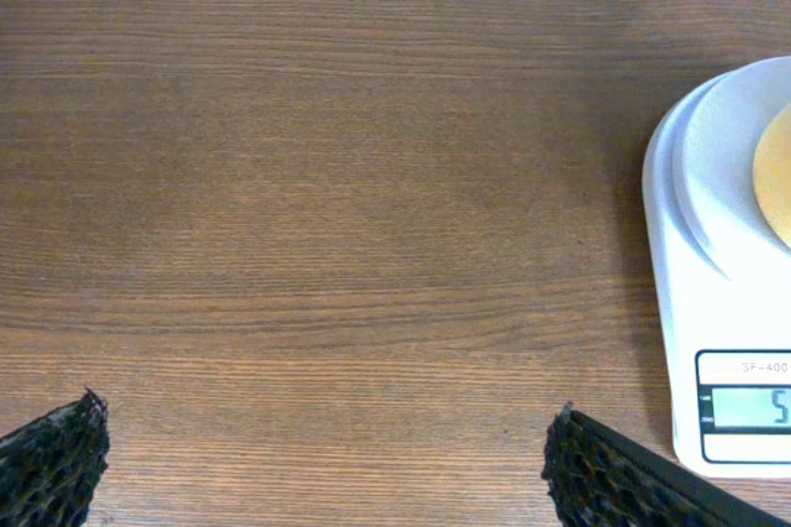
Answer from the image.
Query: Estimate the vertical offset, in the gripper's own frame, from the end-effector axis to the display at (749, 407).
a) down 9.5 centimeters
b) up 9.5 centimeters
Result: a
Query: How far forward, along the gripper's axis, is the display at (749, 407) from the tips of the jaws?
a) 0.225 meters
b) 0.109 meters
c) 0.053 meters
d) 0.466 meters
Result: b
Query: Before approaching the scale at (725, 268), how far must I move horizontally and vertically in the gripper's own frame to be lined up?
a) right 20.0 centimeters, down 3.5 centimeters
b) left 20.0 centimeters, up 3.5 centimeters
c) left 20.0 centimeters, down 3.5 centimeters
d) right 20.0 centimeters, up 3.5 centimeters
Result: a
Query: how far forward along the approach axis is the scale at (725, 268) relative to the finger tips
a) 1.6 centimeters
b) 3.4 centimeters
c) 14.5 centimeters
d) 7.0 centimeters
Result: c
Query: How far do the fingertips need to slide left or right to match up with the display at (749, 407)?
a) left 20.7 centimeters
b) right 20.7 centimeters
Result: b
